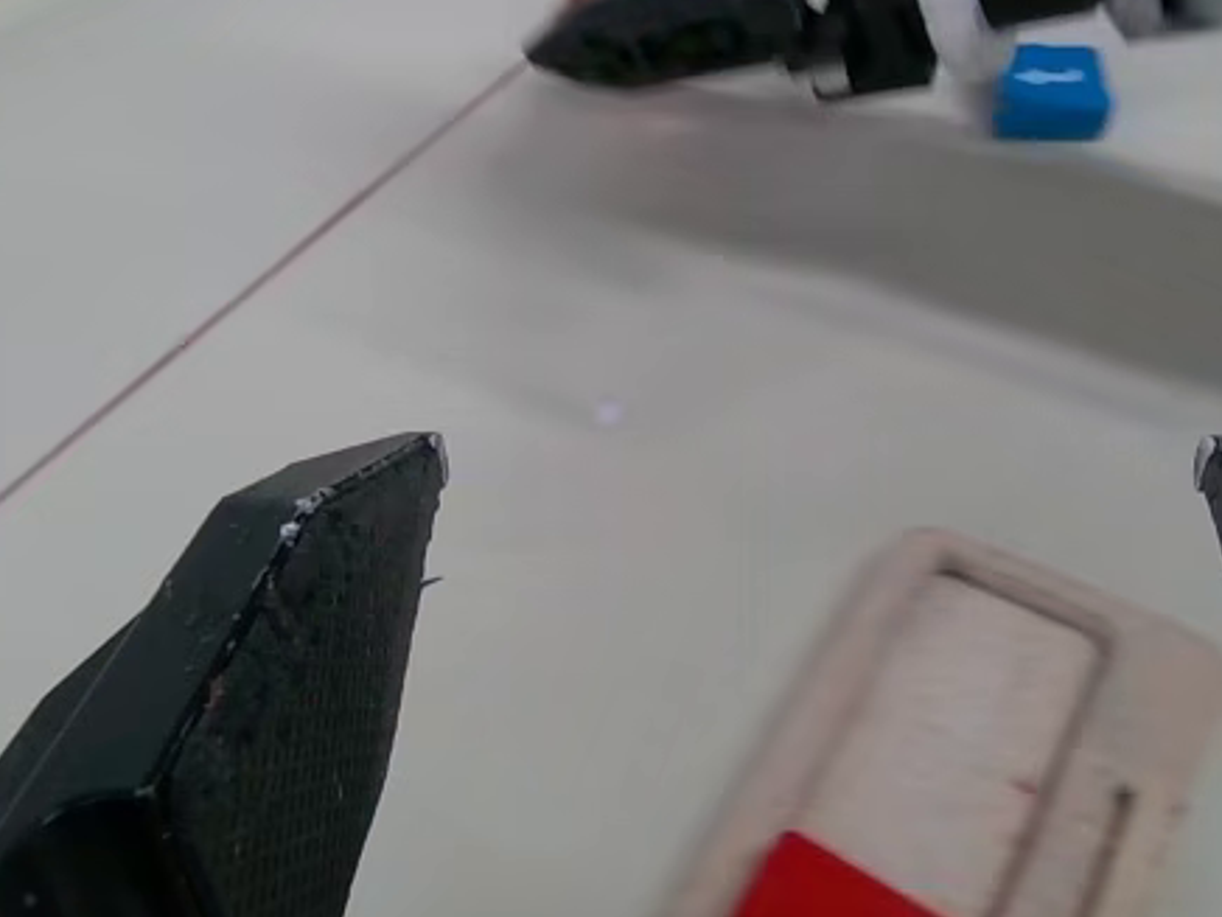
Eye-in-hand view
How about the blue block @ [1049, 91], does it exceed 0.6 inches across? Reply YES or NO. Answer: YES.
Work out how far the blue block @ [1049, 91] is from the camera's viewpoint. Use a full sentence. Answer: The camera sees the blue block @ [1049, 91] at a depth of 26.8 centimeters.
